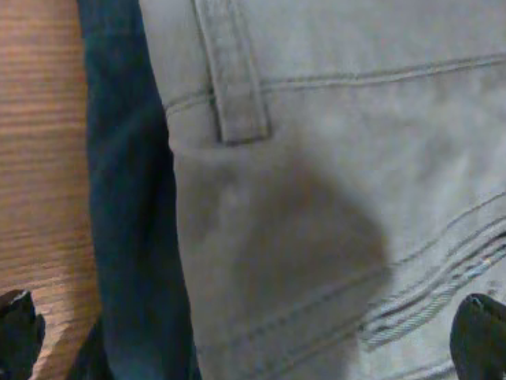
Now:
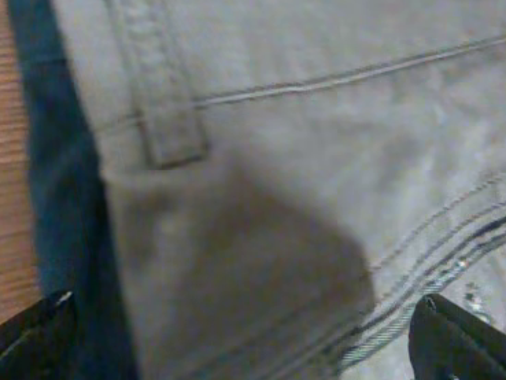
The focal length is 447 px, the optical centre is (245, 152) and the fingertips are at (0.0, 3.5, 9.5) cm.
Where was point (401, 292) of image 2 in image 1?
[430, 281]
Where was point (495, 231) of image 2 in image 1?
out of view
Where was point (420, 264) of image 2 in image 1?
[448, 257]
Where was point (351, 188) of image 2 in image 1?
[393, 180]
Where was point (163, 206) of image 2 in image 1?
[228, 180]
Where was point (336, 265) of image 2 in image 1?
[376, 251]
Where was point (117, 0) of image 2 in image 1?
out of view
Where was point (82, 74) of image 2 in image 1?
[159, 50]
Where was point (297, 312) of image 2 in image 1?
[339, 290]
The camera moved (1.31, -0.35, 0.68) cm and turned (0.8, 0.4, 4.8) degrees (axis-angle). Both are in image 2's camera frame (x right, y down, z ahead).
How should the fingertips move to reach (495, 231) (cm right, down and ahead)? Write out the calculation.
Match in image 1: out of view, so can't triangulate
Depth ~ 13.9 cm
Right of the camera = (x - centre x) * depth / focal length = (495 - 245) * 13.9 / 447 = 7.8 cm
Down from the camera = (y - centre y) * depth / focal length = (231 - 152) * 13.9 / 447 = 2.5 cm
Offset = (right, down, depth) - fingertips = (7.8, 2.5, 13.9) - (0.0, 3.5, 9.5) = (7.8, -1.0, 4.4) cm
Between the fingers? no
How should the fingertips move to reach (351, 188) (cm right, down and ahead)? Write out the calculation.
Match in image 1: (393, 180)
Lens distortion: small
With the camera's turn undone = (393, 180) rotated by (-0.8, -0.4, -4.8) degrees = (392, 174)
Parallax in x = 392 - 351 = 41 px
Pixels from centre = 392 - 245 = 147 px
Depth = (focal length * move right - pixels from centre * move ahead) / parallax = (447 * 1.31 - 147 * 0.68) / 41 = (585.57 - 99.96) / 41 = 485.61 / 41 = 11.8 cm
Right of the camera = (x - centre x) * depth / focal length = (351 - 245) * 11.8 / 447 = 2.8 cm
Down from the camera = (y - centre y) * depth / focal length = (188 - 152) * 11.8 / 447 = 1.0 cm
Offset = (right, down, depth) - fingertips = (2.8, 1.0, 11.8) - (0.0, 3.5, 9.5) = (2.8, -2.5, 2.3) cm
Between the fingers? no
